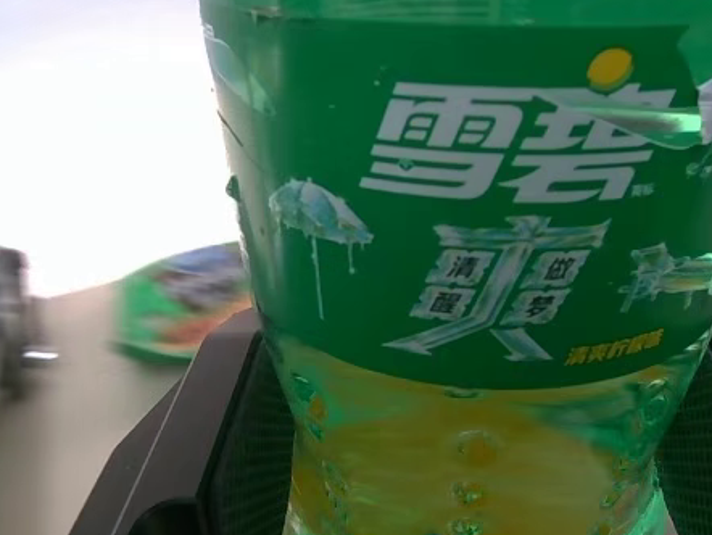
In terms of distance from the camera, does pixel (x=266, y=461) exceed pixel (x=34, y=381)? Yes or no?
Answer: No.
Could you figure out which of the bottle at (x=479, y=265) and pixel (x=174, y=315) is farther away?
Answer: Pixel (x=174, y=315).
Depth estimate for pixel (x=387, y=329), please. (in m) No need to be exact.
Answer: 0.06 metres.
Work out how far pixel (x=463, y=385) is from the camera's viewpoint. (in m) No need to be exact.
Answer: 0.06 metres.
What's the distance from my viewpoint to pixel (x=390, y=508)? (in m) No need to be exact.
Answer: 0.07 metres.
How far from the camera would you say pixel (x=508, y=398) is? (in m) No need to be exact.
Answer: 0.06 metres.
